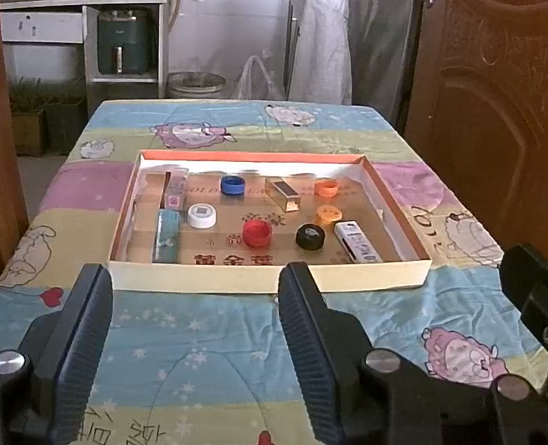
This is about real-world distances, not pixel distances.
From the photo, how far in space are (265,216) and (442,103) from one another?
859 millimetres

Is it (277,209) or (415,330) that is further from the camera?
(277,209)

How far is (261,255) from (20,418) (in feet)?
1.268

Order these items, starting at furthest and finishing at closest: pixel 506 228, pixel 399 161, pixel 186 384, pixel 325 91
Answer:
1. pixel 325 91
2. pixel 506 228
3. pixel 399 161
4. pixel 186 384

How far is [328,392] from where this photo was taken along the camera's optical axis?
8.4cm

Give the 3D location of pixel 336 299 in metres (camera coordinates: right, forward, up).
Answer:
(0.058, 0.409, -0.070)

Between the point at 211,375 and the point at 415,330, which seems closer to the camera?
the point at 211,375

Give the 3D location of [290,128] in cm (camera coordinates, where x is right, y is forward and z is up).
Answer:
(2.9, 74.6, 15.4)

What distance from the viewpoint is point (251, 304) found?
0.394m

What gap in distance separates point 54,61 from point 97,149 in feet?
5.386

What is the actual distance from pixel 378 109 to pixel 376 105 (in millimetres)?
16

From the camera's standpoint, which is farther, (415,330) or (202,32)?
(202,32)

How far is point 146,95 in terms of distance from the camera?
1901 millimetres

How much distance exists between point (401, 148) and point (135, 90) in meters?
1.483

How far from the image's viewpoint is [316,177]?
59.7 centimetres

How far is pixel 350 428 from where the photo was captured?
2.97 inches

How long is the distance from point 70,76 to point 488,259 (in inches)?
80.41

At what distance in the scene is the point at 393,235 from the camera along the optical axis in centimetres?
49.9

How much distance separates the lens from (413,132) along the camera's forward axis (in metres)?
1.361

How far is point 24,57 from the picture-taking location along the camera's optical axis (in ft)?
6.101

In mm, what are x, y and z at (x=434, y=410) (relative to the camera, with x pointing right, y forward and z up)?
(30, 73, -34)

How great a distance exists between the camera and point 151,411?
0.291 m

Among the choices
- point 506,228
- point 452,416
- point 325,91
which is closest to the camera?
point 452,416
